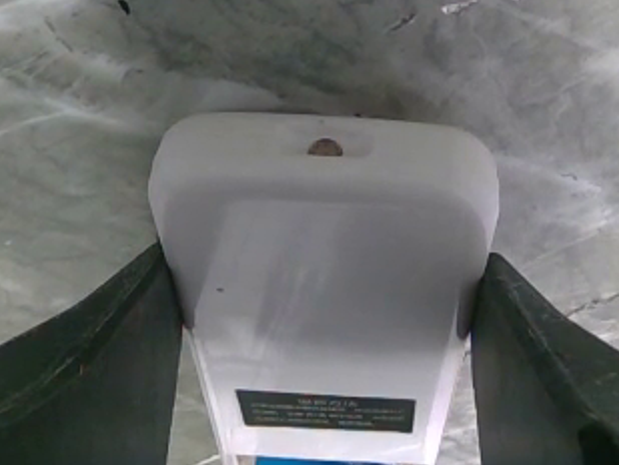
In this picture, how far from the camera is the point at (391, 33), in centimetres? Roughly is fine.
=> I'd estimate 12 centimetres.
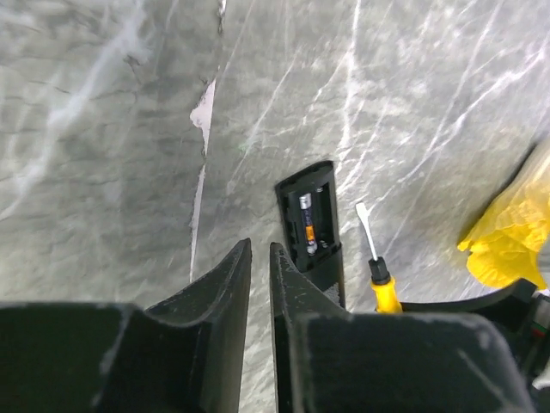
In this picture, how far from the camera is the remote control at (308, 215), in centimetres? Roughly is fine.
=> I'd estimate 19 centimetres.
